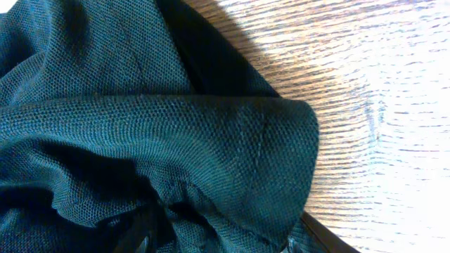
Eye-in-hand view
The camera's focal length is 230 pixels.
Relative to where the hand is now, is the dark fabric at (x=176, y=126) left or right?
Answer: left
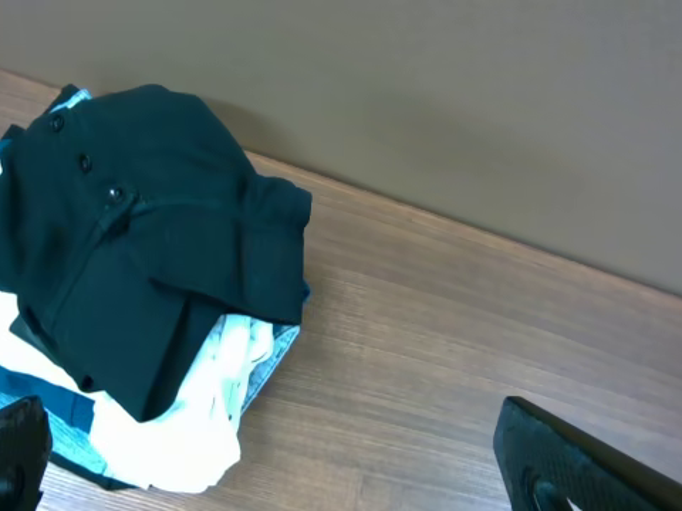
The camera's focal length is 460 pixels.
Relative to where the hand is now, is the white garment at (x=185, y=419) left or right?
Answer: left
